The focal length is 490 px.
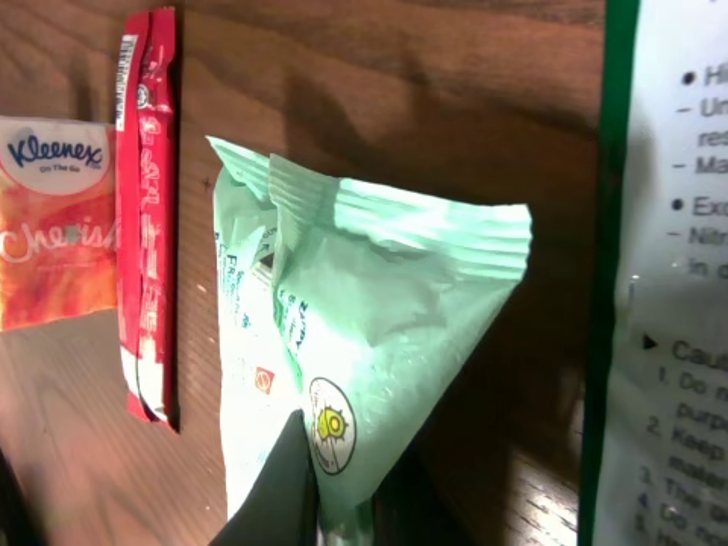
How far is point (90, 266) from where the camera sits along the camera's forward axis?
0.180m

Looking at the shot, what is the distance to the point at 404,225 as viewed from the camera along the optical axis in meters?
0.085

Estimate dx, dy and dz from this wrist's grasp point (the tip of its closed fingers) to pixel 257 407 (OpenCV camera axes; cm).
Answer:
(-2.1, -0.2, 2.3)

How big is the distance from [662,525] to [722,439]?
0.056ft

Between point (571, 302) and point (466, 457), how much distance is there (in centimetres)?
3.9

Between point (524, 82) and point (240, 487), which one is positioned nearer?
point (524, 82)

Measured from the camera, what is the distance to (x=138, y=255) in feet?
0.568

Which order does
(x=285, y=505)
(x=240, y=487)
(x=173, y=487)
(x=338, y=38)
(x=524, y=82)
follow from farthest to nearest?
1. (x=173, y=487)
2. (x=240, y=487)
3. (x=338, y=38)
4. (x=524, y=82)
5. (x=285, y=505)

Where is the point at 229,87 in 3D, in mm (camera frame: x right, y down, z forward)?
(-39, -53, 138)

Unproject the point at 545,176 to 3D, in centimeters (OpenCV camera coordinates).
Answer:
(3.0, -1.6, 8.3)

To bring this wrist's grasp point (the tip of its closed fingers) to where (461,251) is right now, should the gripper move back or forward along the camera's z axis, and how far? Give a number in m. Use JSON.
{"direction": "back", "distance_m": 0.017}

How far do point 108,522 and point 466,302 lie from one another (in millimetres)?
289

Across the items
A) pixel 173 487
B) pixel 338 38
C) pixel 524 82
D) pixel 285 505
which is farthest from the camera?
pixel 173 487

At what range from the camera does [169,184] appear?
163mm

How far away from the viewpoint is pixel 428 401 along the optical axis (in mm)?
73

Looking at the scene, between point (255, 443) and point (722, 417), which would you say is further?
point (255, 443)

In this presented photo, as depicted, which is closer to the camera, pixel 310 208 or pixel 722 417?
pixel 722 417

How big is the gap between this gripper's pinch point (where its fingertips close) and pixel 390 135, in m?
0.064

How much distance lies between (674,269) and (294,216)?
65mm

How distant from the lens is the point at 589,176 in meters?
0.078

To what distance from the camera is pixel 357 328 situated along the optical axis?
0.076m

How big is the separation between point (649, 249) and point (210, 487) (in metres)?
0.167

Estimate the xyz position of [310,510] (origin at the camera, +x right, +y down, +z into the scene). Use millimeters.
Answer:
(-8, 33, 68)

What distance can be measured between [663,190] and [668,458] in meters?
0.040

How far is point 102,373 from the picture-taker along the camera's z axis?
24.5 cm

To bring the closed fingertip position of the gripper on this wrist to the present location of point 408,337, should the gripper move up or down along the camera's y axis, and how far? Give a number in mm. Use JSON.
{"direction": "up", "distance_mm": 25}

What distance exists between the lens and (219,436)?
0.169 m
